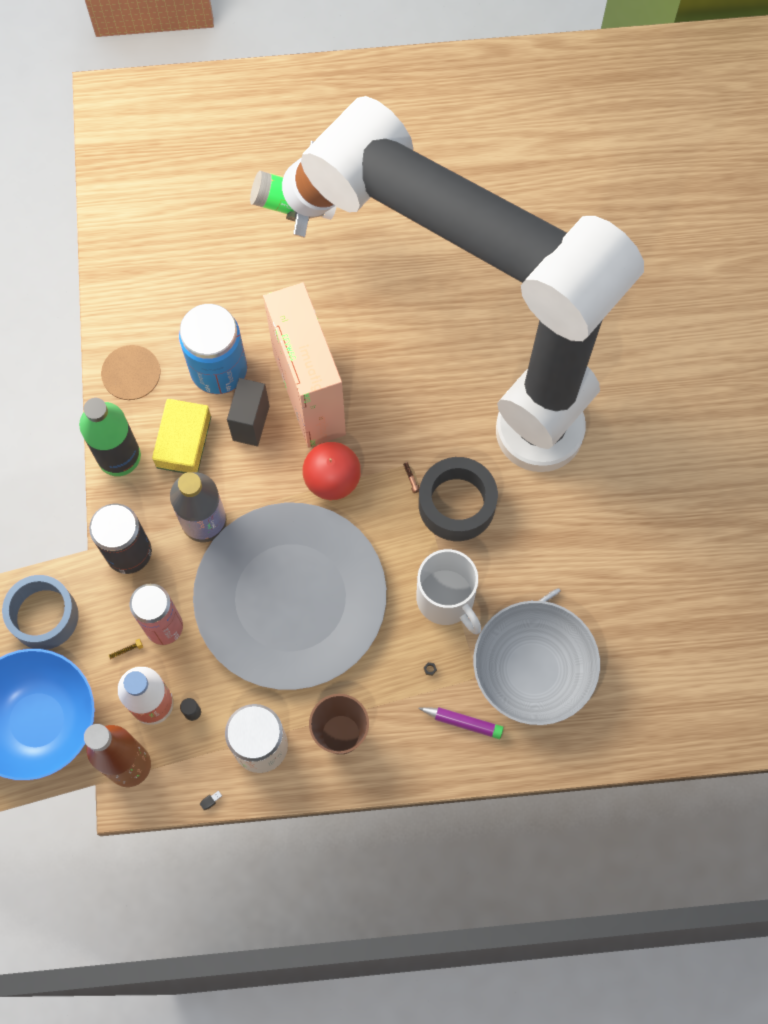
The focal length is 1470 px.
- Find which of the surface at column 694, row 109 and the can @ column 156, row 614 lies farther from the camera.
- the surface at column 694, row 109
- Estimate the camera's range to the bottle @ column 109, row 437. No need to be exact.
- 6 feet
- If I'm looking through this camera, how far away is the surface at column 612, row 316? No need to be exact.
- 7 feet
- What distance separates the bowl @ column 41, row 713 from the camera? No need to be exact.
- 7 feet
- Could you estimate how far the surface at column 508, row 396 is from the camera? No need to be exact.
- 6 feet
- Camera distance of the surface at column 289, row 150? No need to be exact.
- 7 feet
- From the camera, how far is the surface at column 417, row 302? No need to be exact.
- 7 feet
